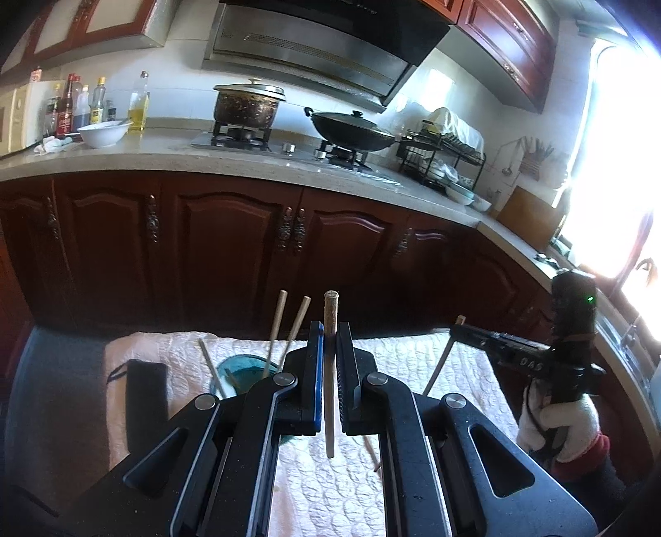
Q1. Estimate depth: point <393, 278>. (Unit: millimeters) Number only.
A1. 1030

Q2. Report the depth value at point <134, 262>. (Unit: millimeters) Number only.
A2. 634

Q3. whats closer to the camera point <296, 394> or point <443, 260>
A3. point <296, 394>

